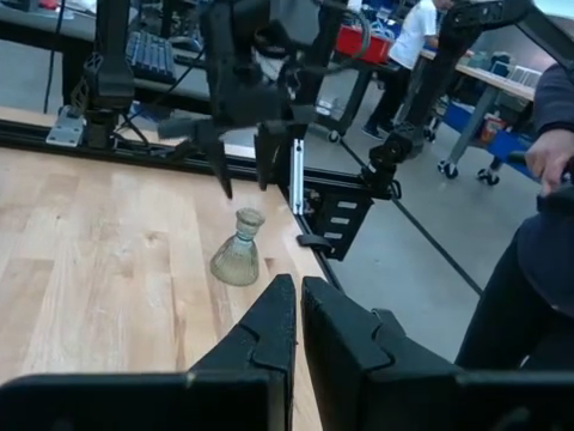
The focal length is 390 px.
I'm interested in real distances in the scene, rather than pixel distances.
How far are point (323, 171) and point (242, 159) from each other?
0.641 feet

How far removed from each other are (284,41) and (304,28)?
0.95 inches

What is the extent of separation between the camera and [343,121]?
4061 mm

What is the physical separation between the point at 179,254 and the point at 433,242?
2604mm

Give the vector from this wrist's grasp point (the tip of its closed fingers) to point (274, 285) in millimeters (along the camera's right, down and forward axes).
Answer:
(-5, -2, -11)

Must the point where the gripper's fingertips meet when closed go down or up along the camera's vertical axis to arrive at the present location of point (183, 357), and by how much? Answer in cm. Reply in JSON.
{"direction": "down", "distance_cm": 12.8}

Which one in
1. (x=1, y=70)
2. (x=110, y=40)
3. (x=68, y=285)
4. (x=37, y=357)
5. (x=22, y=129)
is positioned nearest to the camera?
(x=37, y=357)

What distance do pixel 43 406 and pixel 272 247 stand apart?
1.925ft

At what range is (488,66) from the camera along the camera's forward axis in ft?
14.865

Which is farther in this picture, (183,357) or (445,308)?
(445,308)

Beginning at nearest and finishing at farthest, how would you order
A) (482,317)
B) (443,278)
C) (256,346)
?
1. (256,346)
2. (482,317)
3. (443,278)

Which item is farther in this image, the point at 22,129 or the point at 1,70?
the point at 1,70

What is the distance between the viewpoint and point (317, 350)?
0.285ft

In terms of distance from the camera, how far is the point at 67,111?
0.749 metres

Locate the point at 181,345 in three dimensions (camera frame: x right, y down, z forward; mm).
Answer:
(-114, 139, 407)

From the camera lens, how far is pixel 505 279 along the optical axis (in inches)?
36.43

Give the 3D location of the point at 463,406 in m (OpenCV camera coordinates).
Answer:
(0.016, 0.018, 0.037)

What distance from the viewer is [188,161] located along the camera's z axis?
749 millimetres

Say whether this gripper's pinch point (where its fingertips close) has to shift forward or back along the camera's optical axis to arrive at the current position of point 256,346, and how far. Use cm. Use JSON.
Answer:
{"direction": "back", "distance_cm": 4.4}

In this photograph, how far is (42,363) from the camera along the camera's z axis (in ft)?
1.112

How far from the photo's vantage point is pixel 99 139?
2.242 ft

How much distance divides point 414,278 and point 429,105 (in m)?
1.794

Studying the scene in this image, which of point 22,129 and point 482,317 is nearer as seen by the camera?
point 22,129

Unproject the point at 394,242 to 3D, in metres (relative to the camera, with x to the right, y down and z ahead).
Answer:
(0.728, 0.186, 2.721)

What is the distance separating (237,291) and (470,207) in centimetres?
362.2

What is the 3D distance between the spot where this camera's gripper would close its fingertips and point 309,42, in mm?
329

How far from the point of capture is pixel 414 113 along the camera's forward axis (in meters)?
0.809
